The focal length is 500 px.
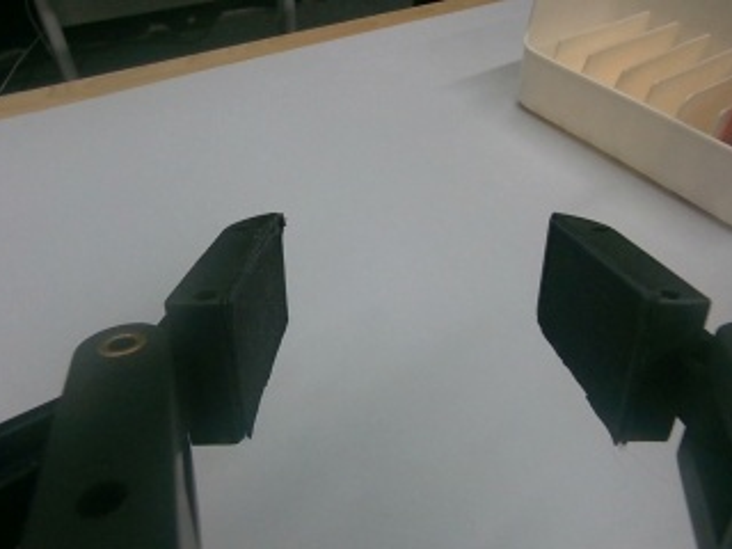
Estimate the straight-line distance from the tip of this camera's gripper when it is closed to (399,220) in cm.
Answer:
20.0

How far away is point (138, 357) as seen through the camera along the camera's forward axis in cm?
7.3

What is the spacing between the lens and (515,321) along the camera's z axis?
0.255 metres

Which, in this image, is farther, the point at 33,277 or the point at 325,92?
the point at 325,92

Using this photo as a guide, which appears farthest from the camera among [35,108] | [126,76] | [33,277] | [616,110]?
[126,76]

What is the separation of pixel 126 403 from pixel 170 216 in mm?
250

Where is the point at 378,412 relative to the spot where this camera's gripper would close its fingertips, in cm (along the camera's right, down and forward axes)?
(-0.3, 6.5, 10.8)

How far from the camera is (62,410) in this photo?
0.209 ft

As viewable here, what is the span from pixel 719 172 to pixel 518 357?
18.9 centimetres

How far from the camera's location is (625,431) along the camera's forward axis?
0.082 m

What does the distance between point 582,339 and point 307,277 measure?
19.0 centimetres

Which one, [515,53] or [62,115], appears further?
[515,53]

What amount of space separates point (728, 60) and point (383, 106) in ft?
0.867

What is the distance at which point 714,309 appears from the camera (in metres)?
0.268

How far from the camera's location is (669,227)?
31.5 cm

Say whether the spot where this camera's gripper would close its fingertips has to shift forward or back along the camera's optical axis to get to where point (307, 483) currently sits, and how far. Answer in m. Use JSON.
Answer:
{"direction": "forward", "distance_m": 0.085}

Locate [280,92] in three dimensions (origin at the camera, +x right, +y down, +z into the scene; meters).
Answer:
(-0.069, -0.148, 0.406)

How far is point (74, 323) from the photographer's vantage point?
238 mm

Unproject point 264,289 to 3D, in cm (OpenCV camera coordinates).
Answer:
(-1.9, 0.3, 9.3)

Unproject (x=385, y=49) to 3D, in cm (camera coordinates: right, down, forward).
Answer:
(1.9, -22.0, 48.4)

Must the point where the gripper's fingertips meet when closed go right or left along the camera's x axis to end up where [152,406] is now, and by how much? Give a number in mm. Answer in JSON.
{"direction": "left", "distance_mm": 36}

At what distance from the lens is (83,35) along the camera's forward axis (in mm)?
1837

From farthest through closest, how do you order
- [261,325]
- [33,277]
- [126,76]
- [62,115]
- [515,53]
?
[515,53] > [126,76] > [62,115] > [33,277] > [261,325]

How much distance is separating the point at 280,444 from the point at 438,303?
10.7 cm

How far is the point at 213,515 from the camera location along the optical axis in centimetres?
18.3

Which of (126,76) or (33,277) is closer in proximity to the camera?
(33,277)

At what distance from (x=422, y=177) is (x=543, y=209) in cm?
8.3
